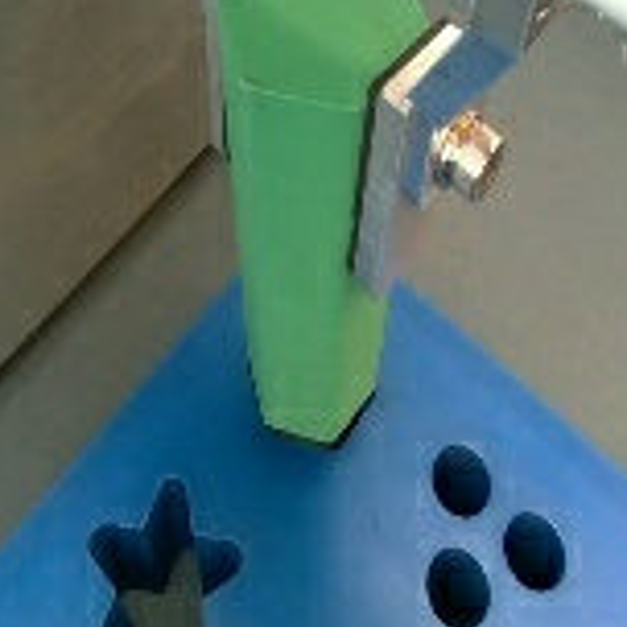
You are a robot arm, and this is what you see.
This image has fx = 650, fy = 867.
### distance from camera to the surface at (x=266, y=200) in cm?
13.3

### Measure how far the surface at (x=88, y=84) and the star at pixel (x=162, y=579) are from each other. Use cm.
16.6

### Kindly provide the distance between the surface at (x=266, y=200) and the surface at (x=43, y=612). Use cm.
12.1

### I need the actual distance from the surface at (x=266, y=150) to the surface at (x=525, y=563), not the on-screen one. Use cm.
15.2

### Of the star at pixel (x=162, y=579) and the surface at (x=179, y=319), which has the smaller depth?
star at pixel (x=162, y=579)

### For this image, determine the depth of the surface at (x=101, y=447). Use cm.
20.9

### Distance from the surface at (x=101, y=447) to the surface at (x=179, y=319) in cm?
8.6

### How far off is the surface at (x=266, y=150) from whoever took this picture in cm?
12.4

